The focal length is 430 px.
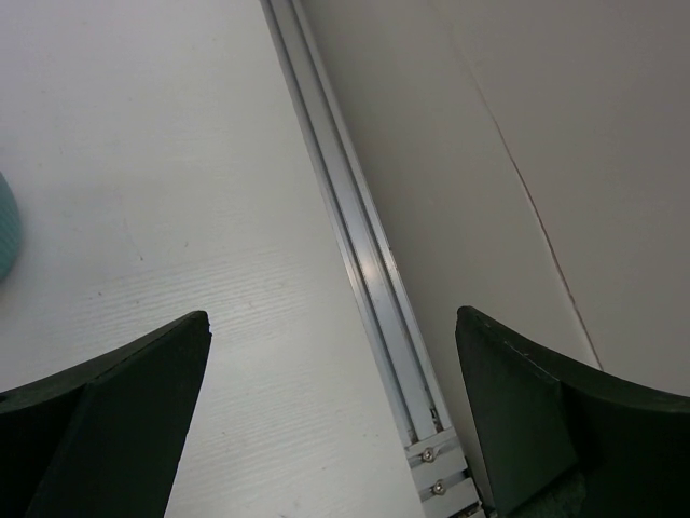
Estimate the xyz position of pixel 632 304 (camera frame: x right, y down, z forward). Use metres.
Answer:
(0.182, 0.027, 0.269)

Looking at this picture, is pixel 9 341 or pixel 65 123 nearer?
pixel 9 341

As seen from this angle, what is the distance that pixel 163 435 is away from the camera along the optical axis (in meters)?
0.110

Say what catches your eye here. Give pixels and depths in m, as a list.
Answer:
- rail [356, 248]: 0.445 m

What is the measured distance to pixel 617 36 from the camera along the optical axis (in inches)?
9.76

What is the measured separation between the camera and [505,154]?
1.101 feet

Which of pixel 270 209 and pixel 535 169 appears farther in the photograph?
pixel 270 209

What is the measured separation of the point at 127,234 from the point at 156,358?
11.26 inches

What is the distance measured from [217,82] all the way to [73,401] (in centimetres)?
42.7

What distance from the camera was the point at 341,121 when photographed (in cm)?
50.0

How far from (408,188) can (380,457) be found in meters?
0.260

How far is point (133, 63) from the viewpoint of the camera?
41.0 cm

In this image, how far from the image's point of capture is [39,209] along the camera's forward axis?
33.6cm

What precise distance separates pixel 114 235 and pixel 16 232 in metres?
0.066

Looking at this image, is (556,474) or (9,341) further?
(9,341)

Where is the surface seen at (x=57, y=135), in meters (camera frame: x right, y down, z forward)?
(-0.248, -0.108, 0.361)

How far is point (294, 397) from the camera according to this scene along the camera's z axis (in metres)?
0.359

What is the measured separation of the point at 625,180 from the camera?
0.259 m
